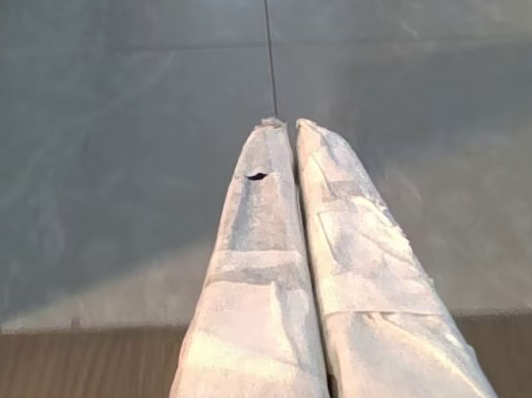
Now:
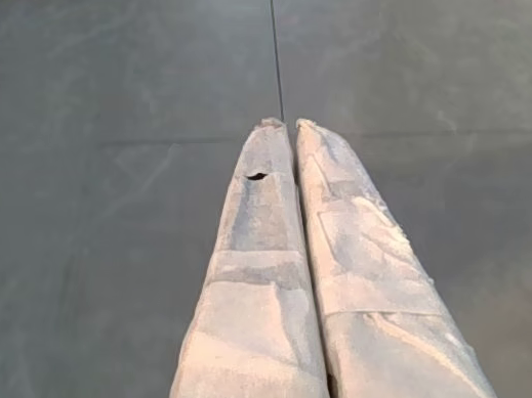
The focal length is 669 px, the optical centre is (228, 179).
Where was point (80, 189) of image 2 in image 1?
[94, 83]
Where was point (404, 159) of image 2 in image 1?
[372, 59]
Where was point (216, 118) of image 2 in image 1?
[211, 29]
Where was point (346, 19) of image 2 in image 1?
out of view
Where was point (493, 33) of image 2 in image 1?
out of view
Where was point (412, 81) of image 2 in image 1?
[382, 0]
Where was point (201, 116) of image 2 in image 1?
[198, 28]
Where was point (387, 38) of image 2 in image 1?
out of view
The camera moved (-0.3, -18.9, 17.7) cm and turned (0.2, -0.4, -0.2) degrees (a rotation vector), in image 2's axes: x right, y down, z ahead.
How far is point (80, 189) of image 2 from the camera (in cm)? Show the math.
Match in image 1: (94, 83)
Lens distortion: small
Corrected for the turn = (94, 83) rotated by (-0.2, 0.4, 0.2) degrees = (99, 85)
Disparity in y = 85 - 189 = -104 px
Pixels from centre = 85 - 179 = -94 px
Depth = (focal length * move down - pixels from centre * move ahead) / disparity = (669 * (-18.9) - (-94) * 17.7) / (-104) = (-12644.1 - (-1663.8)) / (-104) = -10980.3 / (-104) = 105.6 cm
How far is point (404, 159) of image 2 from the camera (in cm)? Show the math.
Match in image 1: (372, 59)
Lens distortion: small
Corrected for the turn = (372, 59) rotated by (-0.2, 0.4, 0.2) degrees = (377, 62)
Disparity in y = 62 - 159 = -97 px
Pixels from centre = 62 - 179 = -117 px
Depth = (focal length * move down - pixels from centre * move ahead) / disparity = (669 * (-18.9) - (-117) * 17.7) / (-97) = (-12644.1 - (-2070.9)) / (-97) = -10573.2 / (-97) = 109.0 cm
